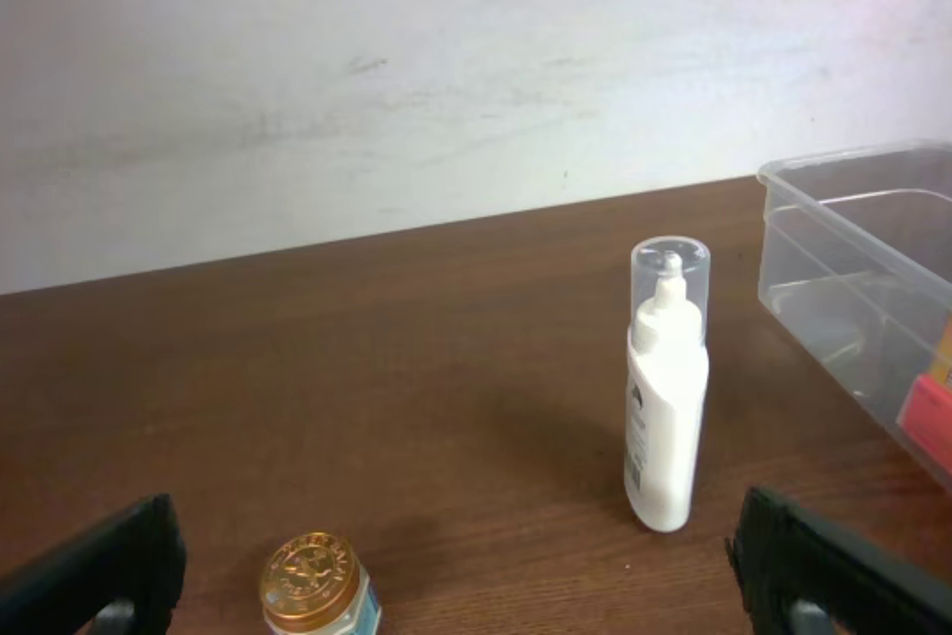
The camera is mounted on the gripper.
Move the end effector until it points at the jar — how far in each direction, sideways and vertical? (in centimeters) Round it.
Answer:
left 6 cm, down 12 cm
does the tool need to go right to center on the container seen at column 894, row 219
(Y/N)
Answer:
Y
Check whether the bottle seen at column 667, row 355 lies right of the TCP. (Y/N)
Answer:
Y
How far to go forward till I'm level with the bottle seen at column 667, row 355? (in centimeters) Round it.
Answer:
12 cm
